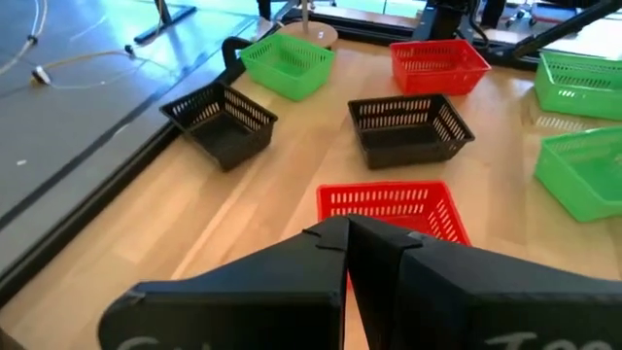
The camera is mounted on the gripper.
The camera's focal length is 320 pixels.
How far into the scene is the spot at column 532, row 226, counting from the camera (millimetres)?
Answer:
That's 403 mm.
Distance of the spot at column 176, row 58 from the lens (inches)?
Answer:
The camera is 96.0 in from the spot at column 176, row 58.
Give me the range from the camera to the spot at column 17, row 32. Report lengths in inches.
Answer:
It's 107.6 in away.
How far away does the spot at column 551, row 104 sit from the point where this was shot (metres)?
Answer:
About 0.568 m.
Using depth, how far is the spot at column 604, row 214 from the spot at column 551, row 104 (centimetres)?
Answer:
Straight line: 25.7 cm.
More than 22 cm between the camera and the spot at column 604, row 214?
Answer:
yes
